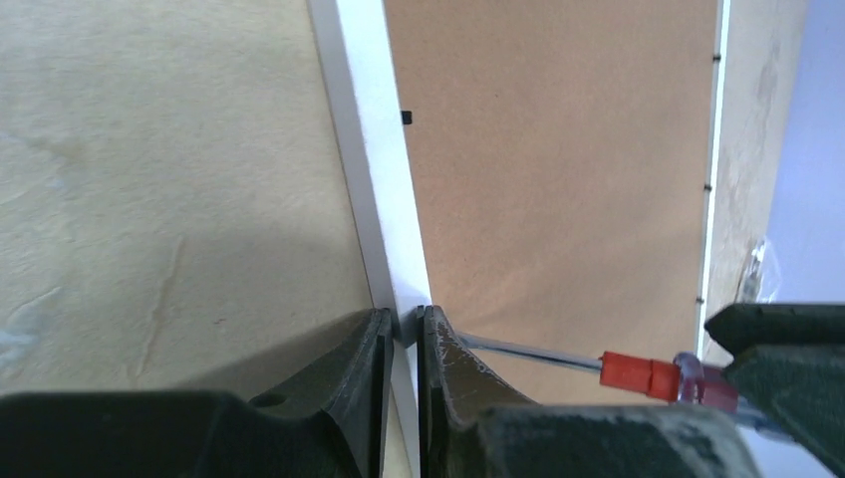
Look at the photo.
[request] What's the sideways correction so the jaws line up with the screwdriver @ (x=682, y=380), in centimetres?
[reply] right 8.6 centimetres
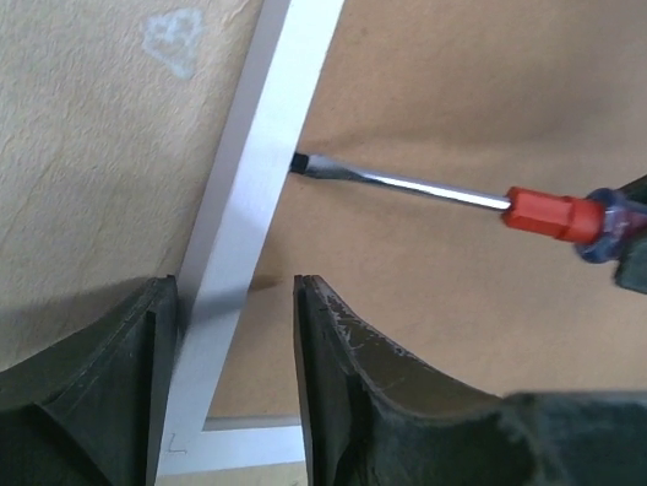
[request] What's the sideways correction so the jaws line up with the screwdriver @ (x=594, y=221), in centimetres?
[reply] right 9.2 centimetres
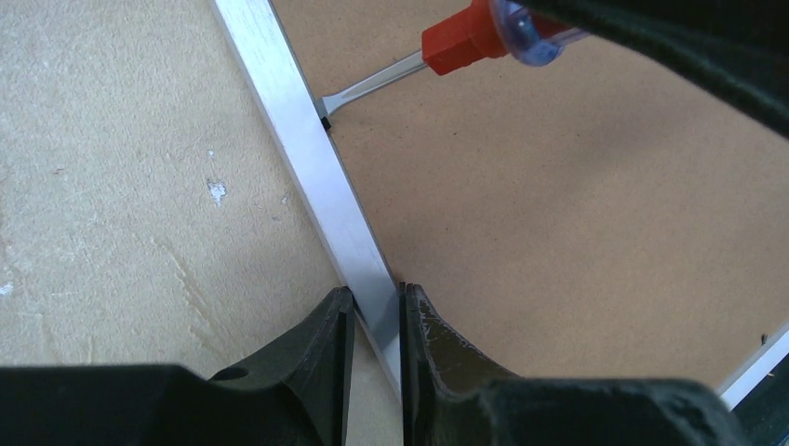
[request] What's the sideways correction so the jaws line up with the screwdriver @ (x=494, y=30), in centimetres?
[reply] right 2.5 centimetres
